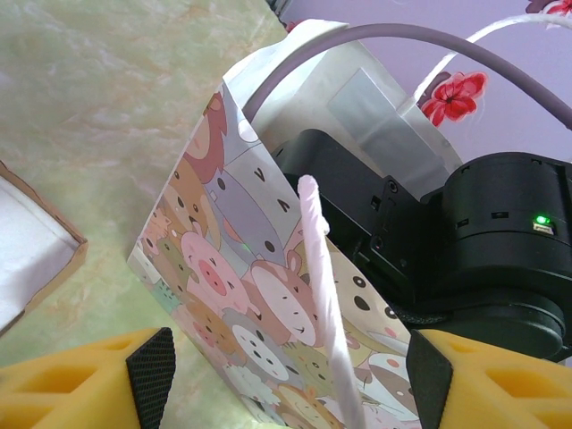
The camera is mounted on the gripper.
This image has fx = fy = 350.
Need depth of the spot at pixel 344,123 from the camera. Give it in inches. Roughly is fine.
9 in

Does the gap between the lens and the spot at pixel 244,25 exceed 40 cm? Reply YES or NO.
YES

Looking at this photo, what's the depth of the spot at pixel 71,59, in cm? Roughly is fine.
40 cm

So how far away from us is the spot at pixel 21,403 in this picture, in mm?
57 mm

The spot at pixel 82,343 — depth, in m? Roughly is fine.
0.30 m

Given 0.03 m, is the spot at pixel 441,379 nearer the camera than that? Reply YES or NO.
NO

